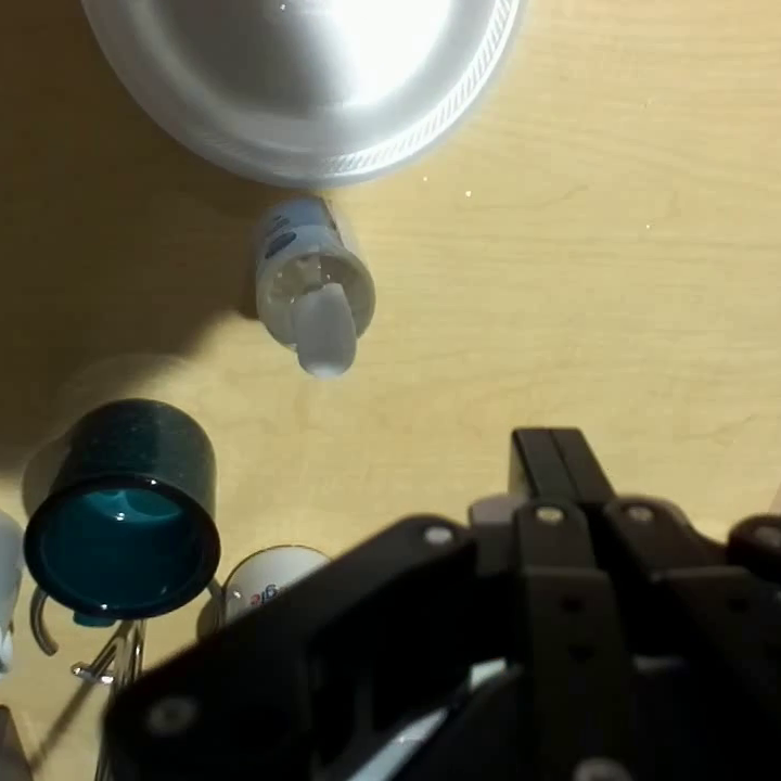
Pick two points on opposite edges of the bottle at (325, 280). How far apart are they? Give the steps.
Physical size ≈ 5.6 cm
Opposite edges: (260, 317), (361, 260)
Size in the image = √((361 - 260)² + (317 - 260)²) = 116 px
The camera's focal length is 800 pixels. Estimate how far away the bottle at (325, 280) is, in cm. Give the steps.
Depth = focal length × physical size / size in the image = 800 × 5.6 / 116 = 38.6 cm
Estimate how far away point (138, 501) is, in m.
0.53
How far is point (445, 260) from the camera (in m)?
0.50
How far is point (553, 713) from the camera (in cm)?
7.7
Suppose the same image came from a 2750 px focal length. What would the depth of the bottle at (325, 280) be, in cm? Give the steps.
Depth = focal length × physical size / size in the image = 2750 × 5.6 / 116 = 132.8 cm
